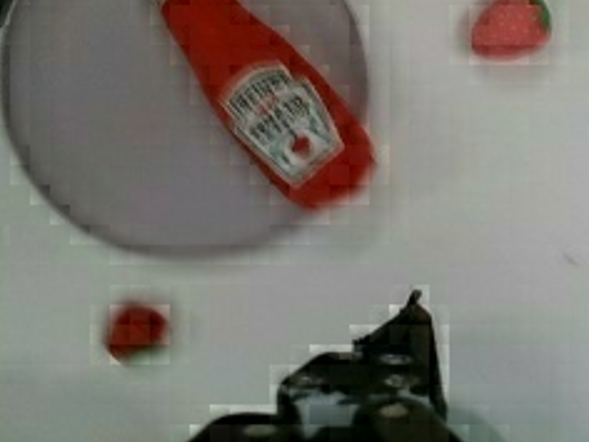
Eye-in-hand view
Q1. What is the distance between the camera and the ketchup at (x=263, y=113)? Answer in inches. Roughly is fine. Leave out the unit.
A1. 19

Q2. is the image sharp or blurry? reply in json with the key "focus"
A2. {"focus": "blurry"}

Q3. Estimate how far from the lens the greyish-lilac plate at (x=86, y=168) is. Answer in inches. Roughly is fine. Leave out the unit.
A3. 21

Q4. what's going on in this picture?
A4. a red ketchup bottle lies partly on a round greyish plate on a pale surface, with a strawberry and a small red object nearby and a dark gripper at the bottom edge.

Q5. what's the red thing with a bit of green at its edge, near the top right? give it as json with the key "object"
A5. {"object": "strawberry"}

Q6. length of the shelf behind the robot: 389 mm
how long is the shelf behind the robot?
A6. 389 mm

